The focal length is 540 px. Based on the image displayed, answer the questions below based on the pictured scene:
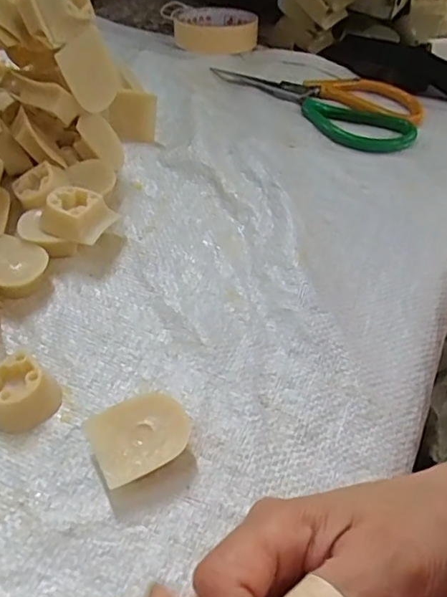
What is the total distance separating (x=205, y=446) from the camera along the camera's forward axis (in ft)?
0.902

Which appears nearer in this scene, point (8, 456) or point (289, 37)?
point (8, 456)

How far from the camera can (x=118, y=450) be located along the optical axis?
0.259m

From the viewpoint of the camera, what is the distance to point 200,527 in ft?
0.812

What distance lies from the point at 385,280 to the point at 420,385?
7.9cm

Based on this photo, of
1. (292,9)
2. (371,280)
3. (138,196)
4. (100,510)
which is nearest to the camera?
(100,510)

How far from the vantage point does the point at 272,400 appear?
11.61 inches

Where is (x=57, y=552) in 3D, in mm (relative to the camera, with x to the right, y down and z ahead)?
(-74, 114, 238)

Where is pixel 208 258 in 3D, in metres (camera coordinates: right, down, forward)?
(-0.010, -0.026, 0.363)

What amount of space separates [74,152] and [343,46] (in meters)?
0.297

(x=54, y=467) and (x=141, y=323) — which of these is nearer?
(x=54, y=467)

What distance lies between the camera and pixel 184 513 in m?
0.252

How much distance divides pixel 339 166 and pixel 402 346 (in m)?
0.176

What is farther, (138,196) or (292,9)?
(292,9)

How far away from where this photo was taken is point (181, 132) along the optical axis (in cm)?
45.3

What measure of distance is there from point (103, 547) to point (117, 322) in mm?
130

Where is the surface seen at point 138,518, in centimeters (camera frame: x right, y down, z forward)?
(-4.0, 10.4, 25.1)

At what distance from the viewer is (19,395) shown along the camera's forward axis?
0.271 meters

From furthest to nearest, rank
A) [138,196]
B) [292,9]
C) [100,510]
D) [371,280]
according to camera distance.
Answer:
[292,9] → [138,196] → [371,280] → [100,510]

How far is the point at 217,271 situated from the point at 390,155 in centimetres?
20.0

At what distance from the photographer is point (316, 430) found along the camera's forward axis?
28.3cm

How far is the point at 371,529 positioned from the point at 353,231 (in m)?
0.257

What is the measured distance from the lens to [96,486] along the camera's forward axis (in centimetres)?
25.9
